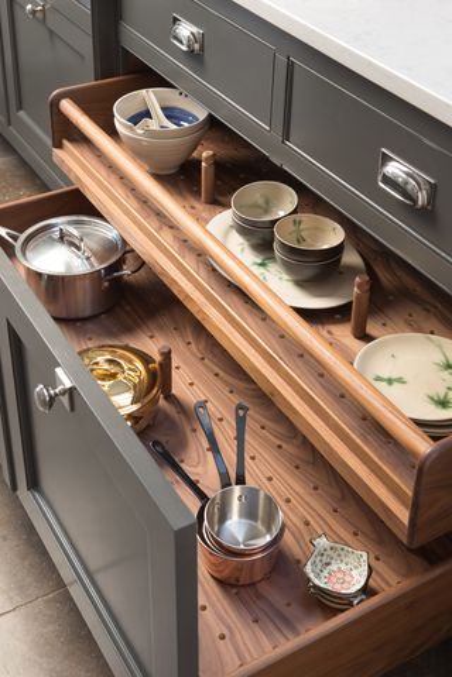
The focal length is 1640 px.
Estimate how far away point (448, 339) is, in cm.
241.4
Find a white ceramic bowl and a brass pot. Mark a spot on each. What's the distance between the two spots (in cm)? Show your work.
White ceramic bowl: at (167, 105), depth ≈ 290.3 cm
Brass pot: at (127, 381), depth ≈ 262.5 cm
Difference across the image ≈ 48.7 cm
Depth difference = 290.3 − 262.5 = 27.8 cm
Distance = √(difference across the image² + depth difference²) = √(48.7² + 27.8²) = 56.1 cm
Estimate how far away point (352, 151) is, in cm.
234.4
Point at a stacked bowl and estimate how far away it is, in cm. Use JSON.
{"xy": [163, 131], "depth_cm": 272.7}
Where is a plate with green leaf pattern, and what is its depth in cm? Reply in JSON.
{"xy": [278, 279], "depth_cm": 253.4}
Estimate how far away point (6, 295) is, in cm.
237.1
